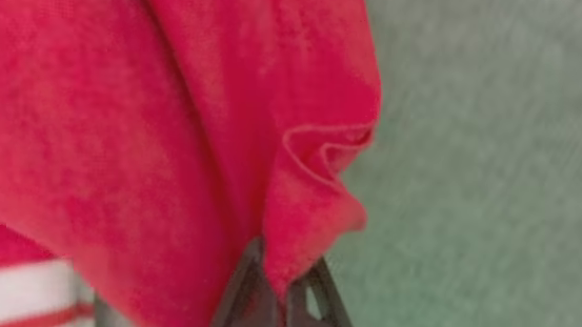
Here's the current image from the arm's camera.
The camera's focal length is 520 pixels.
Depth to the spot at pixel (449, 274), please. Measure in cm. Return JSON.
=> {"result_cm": 12.3}
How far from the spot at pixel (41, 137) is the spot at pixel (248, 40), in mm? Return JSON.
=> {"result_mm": 42}
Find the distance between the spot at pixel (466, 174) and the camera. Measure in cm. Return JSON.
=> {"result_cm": 11.8}
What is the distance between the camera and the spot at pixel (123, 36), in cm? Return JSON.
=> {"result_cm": 9.4}
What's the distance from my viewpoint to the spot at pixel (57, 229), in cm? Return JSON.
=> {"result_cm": 9.4}
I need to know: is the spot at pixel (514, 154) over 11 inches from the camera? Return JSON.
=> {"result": false}
